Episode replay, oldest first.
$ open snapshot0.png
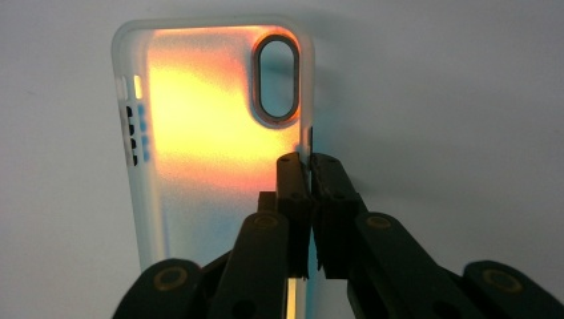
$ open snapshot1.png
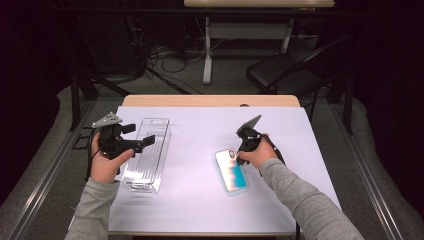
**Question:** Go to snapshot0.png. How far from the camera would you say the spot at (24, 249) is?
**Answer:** 185 millimeters

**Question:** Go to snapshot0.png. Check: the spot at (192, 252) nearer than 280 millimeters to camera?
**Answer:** yes

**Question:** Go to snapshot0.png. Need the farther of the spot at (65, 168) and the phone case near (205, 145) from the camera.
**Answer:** the spot at (65, 168)

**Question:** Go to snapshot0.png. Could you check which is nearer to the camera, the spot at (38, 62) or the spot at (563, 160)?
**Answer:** the spot at (563, 160)

